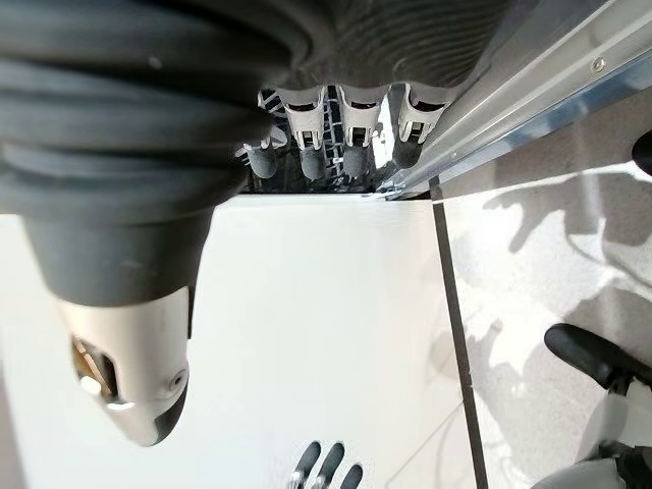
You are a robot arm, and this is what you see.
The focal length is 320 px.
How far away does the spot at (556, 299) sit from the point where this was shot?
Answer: The depth is 23.8 in.
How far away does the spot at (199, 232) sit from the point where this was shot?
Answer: The depth is 2.5 in.
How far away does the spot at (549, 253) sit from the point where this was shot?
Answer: The depth is 23.9 in.
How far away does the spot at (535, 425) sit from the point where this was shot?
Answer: The depth is 26.2 in.
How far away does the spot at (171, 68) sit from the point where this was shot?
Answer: The depth is 1.8 in.
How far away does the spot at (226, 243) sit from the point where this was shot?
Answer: The depth is 17.4 in.
